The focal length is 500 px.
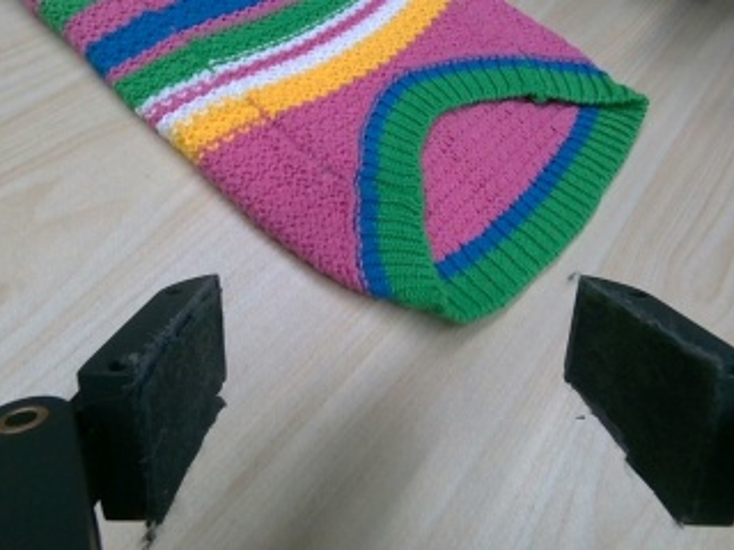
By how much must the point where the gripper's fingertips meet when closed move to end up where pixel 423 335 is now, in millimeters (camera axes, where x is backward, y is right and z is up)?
(-38, 11, -11)

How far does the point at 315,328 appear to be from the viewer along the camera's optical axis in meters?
0.15

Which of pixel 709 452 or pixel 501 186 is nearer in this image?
pixel 709 452

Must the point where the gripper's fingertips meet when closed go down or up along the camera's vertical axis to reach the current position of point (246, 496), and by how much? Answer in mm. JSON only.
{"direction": "down", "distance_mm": 48}

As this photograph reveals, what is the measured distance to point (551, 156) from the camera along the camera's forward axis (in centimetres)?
19.5

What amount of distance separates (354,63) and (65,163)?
0.365ft

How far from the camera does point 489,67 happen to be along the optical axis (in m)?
0.21

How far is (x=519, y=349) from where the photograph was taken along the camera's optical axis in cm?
15.5

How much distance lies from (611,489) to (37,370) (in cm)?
15.9

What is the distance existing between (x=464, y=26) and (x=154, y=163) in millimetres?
144

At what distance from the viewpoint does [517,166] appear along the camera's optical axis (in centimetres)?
18.8

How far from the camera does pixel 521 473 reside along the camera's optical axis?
137 millimetres

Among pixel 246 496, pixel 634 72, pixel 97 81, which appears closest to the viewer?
pixel 246 496

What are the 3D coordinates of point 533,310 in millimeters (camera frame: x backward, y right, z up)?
(-163, 54, -11)

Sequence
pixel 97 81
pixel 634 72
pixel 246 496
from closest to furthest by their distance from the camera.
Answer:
pixel 246 496 → pixel 97 81 → pixel 634 72

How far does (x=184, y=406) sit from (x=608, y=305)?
0.238ft

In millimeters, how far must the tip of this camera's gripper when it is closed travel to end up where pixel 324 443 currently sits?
45

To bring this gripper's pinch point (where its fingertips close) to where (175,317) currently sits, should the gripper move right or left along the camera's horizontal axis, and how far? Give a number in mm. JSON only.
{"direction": "left", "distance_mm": 36}

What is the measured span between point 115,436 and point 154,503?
0.01 metres

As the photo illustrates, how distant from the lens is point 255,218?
0.16 meters

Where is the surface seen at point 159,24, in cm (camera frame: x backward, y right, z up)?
(-18.6, -7.9, 9.5)

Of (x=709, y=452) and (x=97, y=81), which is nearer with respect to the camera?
(x=709, y=452)

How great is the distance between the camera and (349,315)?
15.1cm

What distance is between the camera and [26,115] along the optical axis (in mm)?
165

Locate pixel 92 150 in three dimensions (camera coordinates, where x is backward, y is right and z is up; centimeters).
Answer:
(-16.4, -9.2, 4.2)

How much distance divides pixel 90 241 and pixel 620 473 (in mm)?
169
